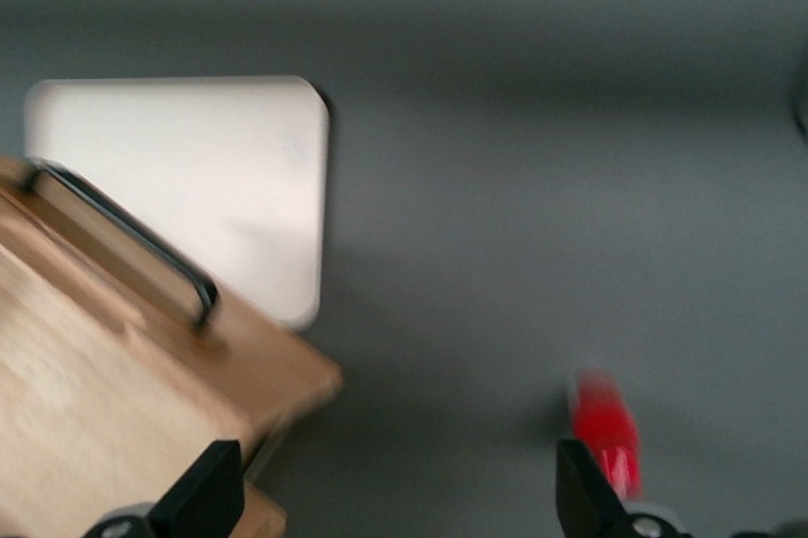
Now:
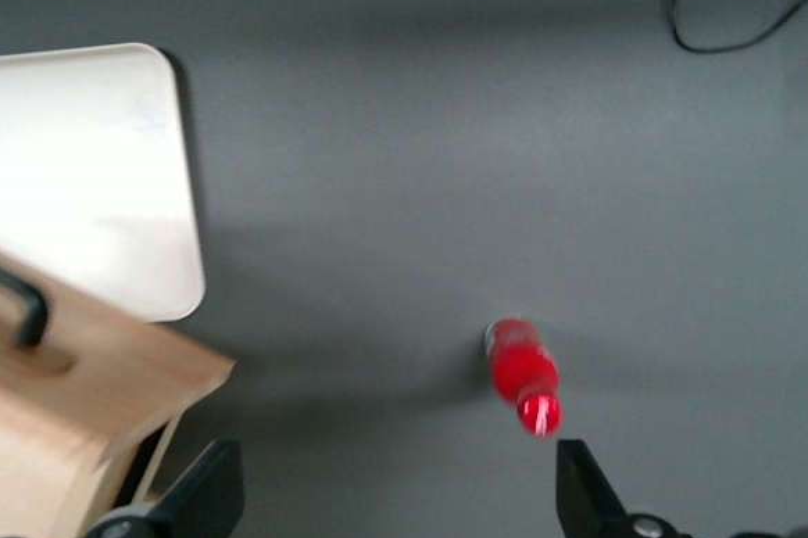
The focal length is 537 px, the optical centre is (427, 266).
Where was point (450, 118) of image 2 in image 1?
[564, 177]
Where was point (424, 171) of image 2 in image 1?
[533, 223]
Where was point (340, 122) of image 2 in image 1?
[462, 169]
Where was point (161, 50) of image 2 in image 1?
[316, 87]
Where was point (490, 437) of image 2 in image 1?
hidden
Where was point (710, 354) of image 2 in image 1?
[798, 441]
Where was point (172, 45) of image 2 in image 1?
[326, 84]
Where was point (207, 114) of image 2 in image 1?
[346, 149]
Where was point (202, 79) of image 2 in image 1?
[346, 118]
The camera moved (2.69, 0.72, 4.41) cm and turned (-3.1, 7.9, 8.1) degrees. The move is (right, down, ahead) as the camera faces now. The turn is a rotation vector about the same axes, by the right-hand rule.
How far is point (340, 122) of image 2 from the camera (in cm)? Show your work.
Match in image 1: (462, 169)
Lens distortion: small
Corrected for the turn = (462, 169) rotated by (3.1, -7.9, -8.1) degrees = (372, 140)
Disparity in x = 372 - 340 = 32 px
Pixels from centre = 372 - 427 = -55 px
Depth = (focal length * move right - pixels from centre * move ahead) / disparity = (537 * 2.69 - (-55) * 4.41) / 32 = (1444.53 - (-242.55)) / 32 = 1687.08 / 32 = 52.7 cm
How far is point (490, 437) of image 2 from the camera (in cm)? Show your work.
Match in image 1: hidden, so can't triangulate
Depth ≈ 56.1 cm
